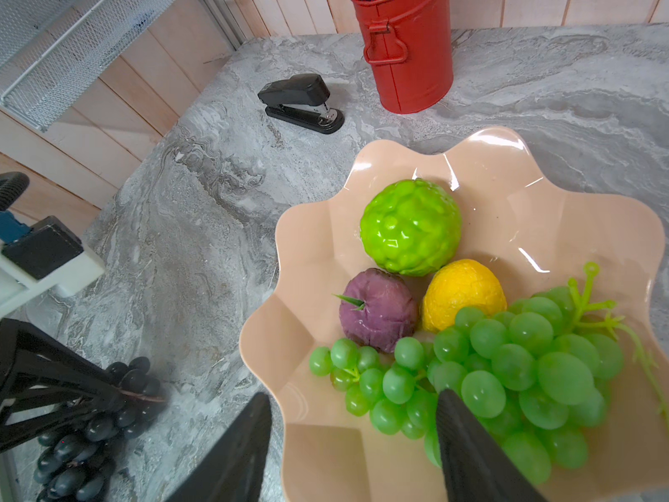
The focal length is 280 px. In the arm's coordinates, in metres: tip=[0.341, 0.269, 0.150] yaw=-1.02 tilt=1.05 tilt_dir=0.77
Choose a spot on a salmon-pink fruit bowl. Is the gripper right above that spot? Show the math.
Salmon-pink fruit bowl: at (533, 208)
Going straight down, the gripper lands at: (400, 413)
Error right in the picture ≈ 0.104 m
Error up in the picture ≈ 0.113 m
Picture right, in the arm's axes = (cos(yaw), sin(yaw)) = (cos(-1.02), sin(-1.02)) = (0.523, -0.852)
Picture up, in the arm's axes = (-sin(yaw), cos(yaw)) = (0.852, 0.523)
Move = error right × picture right + error up × picture up = 0.104 × (0.523, -0.852) + 0.113 × (0.852, 0.523) = (0.151, -0.030) m
Target = tip + move = (0.341, 0.269) + (0.151, -0.030) = (0.492, 0.239) m
Distance to move = √(0.151² + (-0.030)²) = 0.154 m
Lined up (within 0.02 m)? 0.154 ≥ 0.02, so no
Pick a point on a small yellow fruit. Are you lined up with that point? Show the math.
Small yellow fruit: at (461, 293)
Going straight down, the gripper lands at: (400, 413)
Error right in the picture ≈ 0.046 m
Error up in the picture ≈ 0.059 m
Picture right, in the arm's axes = (cos(yaw), sin(yaw)) = (cos(-1.02), sin(-1.02)) = (0.523, -0.852)
Picture up, in the arm's axes = (-sin(yaw), cos(yaw)) = (0.852, 0.523)
Move = error right × picture right + error up × picture up = 0.046 × (0.523, -0.852) + 0.059 × (0.852, 0.523) = (0.074, -0.008) m
Target = tip + move = (0.341, 0.269) + (0.074, -0.008) = (0.415, 0.261) m
Distance to move = √(0.074² + (-0.008)²) = 0.074 m
Lined up (within 0.02 m)? 0.074 ≥ 0.02, so no
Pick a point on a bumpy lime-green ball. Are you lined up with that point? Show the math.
Bumpy lime-green ball: at (411, 227)
Going straight down, the gripper lands at: (400, 413)
Error right in the picture ≈ 0.023 m
Error up in the picture ≈ 0.095 m
Picture right, in the arm's axes = (cos(yaw), sin(yaw)) = (cos(-1.02), sin(-1.02)) = (0.523, -0.852)
Picture up, in the arm's axes = (-sin(yaw), cos(yaw)) = (0.852, 0.523)
Move = error right × picture right + error up × picture up = 0.023 × (0.523, -0.852) + 0.095 × (0.852, 0.523) = (0.093, 0.030) m
Target = tip + move = (0.341, 0.269) + (0.093, 0.030) = (0.434, 0.299) m
Distance to move = √(0.093² + 0.030²) = 0.098 m
Lined up (within 0.02 m)? 0.098 ≥ 0.02, so no
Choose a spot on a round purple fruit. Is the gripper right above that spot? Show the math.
Round purple fruit: at (376, 313)
Going straight down, the gripper lands at: (400, 413)
Error right in the picture ≈ -0.008 m
Error up in the picture ≈ 0.053 m
Picture right, in the arm's axes = (cos(yaw), sin(yaw)) = (cos(-1.02), sin(-1.02)) = (0.523, -0.852)
Picture up, in the arm's axes = (-sin(yaw), cos(yaw)) = (0.852, 0.523)
Move = error right × picture right + error up × picture up = -0.008 × (0.523, -0.852) + 0.053 × (0.852, 0.523) = (0.041, 0.035) m
Target = tip + move = (0.341, 0.269) + (0.041, 0.035) = (0.382, 0.304) m
Distance to move = √(0.041² + 0.035²) = 0.054 m
Lined up (within 0.02 m)? 0.054 ≥ 0.02, so no
